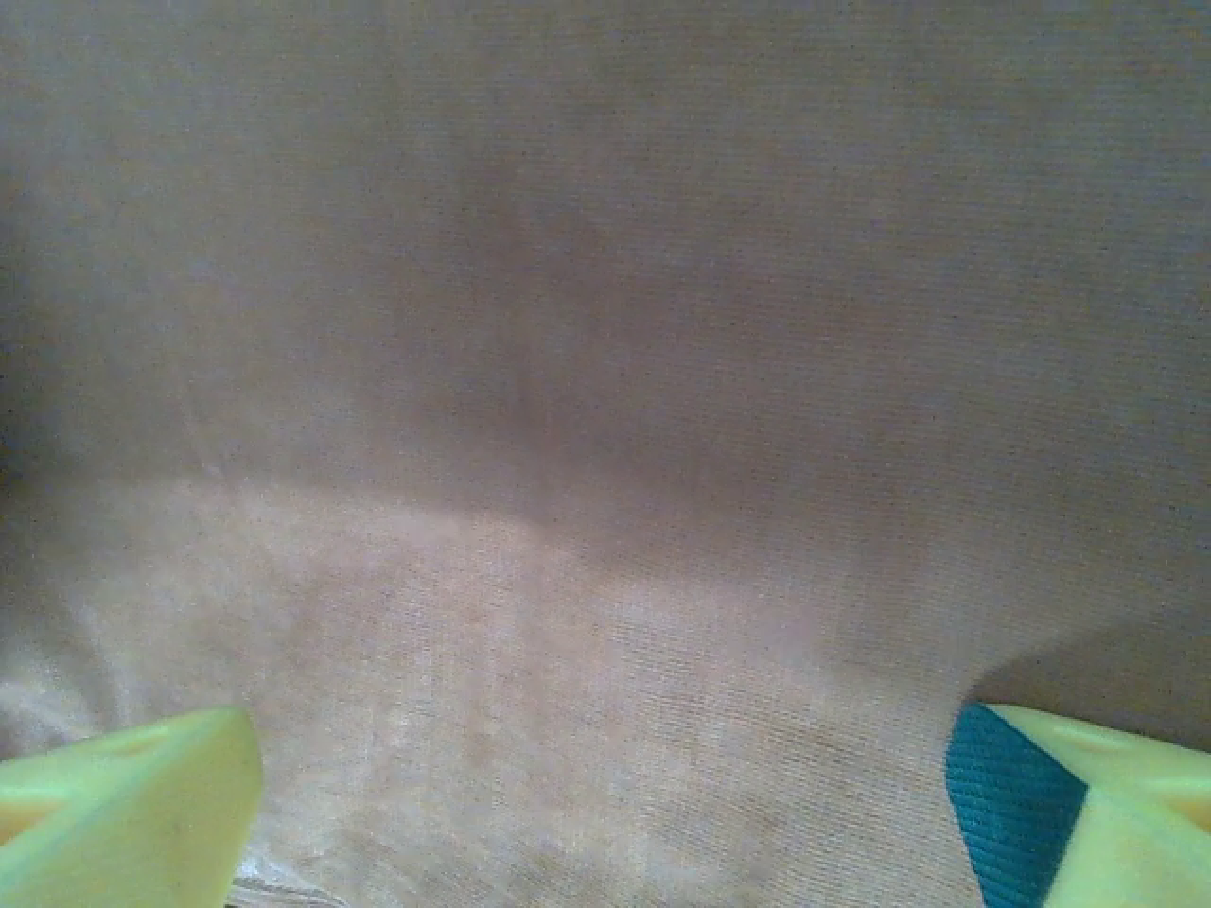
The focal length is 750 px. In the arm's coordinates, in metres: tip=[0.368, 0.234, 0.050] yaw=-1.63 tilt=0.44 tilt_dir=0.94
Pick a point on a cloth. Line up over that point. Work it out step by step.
Cloth: at (598, 411)
Spot straight below the gripper: (682, 636)
Offset right in the image: about -0.016 m
Offset up in the image: about 0.036 m
Image right, in the arm's axes = (cos(yaw), sin(yaw)) = (cos(-1.63), sin(-1.63)) = (-0.059, -0.998)
Image up, in the arm's axes = (-sin(yaw), cos(yaw)) = (0.998, -0.059)
Move = offset right * image right + offset up * image up = -0.016 * (-0.059, -0.998) + 0.036 * (0.998, -0.059) = (0.037, 0.014) m
Goal = tip + move = (0.368, 0.234) + (0.037, 0.014) = (0.405, 0.248) m
Length of the move = sqrt(0.037^2 + 0.014^2) = 0.040 m
Lined up already (within 0.02 m)? 0.040 >= 0.02, so no
